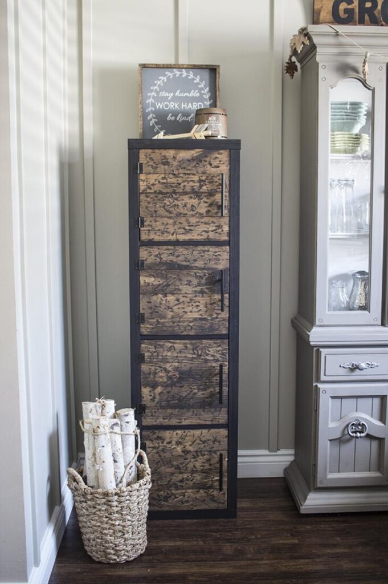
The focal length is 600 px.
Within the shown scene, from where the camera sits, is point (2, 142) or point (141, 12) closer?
point (2, 142)

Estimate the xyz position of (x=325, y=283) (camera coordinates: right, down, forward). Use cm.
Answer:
(57, -4, 261)

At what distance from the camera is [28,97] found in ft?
6.68

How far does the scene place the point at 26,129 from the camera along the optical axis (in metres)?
2.01

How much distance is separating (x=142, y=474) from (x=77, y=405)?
0.68 m

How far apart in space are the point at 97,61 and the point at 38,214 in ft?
3.29

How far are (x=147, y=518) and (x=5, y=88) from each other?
72.6 inches

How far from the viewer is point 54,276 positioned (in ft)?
8.28

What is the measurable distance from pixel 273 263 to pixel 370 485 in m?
1.11

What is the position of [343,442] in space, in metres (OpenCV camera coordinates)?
(0.66, 0.67, 2.68)

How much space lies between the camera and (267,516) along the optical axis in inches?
105

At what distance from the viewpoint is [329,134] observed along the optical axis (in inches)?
101

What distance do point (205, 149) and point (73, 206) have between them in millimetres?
776

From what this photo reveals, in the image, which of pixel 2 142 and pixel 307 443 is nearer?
pixel 2 142

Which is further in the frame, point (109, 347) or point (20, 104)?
point (109, 347)

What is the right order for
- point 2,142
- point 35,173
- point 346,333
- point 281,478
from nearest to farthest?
1. point 2,142
2. point 35,173
3. point 346,333
4. point 281,478

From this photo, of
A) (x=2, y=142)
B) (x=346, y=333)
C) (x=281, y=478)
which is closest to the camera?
(x=2, y=142)

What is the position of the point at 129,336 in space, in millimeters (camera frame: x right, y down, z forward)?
(-314, 216, 2941)

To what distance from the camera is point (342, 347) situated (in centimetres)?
262

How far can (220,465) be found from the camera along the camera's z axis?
262 centimetres

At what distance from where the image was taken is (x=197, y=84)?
2779mm

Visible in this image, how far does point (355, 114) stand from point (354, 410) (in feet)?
4.20

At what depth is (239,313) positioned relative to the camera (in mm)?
2975
